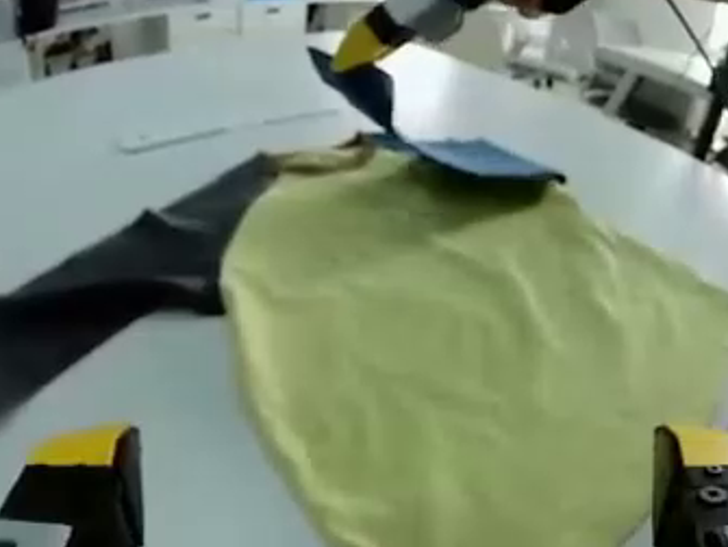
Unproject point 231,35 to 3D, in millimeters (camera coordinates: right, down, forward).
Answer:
(-724, -1242, 2143)

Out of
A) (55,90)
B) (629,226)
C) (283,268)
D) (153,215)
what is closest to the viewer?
(283,268)

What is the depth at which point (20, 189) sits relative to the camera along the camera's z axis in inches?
15.36

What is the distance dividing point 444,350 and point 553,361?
0.216ft

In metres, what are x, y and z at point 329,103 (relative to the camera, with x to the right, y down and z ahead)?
(-0.052, -0.241, 0.624)

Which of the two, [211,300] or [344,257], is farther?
[344,257]

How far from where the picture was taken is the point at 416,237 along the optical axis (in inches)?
13.80

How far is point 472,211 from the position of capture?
385 millimetres

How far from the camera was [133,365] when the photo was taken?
0.780ft

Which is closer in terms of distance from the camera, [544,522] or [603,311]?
[544,522]

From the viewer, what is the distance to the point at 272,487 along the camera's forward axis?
0.625ft

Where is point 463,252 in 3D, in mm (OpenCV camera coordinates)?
(74, -15, 338)

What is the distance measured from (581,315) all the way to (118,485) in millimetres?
285

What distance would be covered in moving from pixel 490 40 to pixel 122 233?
353.6 centimetres

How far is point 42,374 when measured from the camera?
0.720ft

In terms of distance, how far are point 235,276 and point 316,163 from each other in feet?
0.62

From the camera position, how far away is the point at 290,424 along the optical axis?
0.22 m

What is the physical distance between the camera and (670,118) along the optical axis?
2.16 m

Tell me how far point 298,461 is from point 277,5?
2.56 metres

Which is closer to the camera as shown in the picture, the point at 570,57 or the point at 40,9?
the point at 40,9

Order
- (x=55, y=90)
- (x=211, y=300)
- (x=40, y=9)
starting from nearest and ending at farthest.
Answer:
(x=211, y=300) → (x=55, y=90) → (x=40, y=9)

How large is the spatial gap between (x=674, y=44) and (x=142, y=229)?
4.86 m

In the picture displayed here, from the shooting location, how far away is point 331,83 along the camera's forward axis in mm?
325
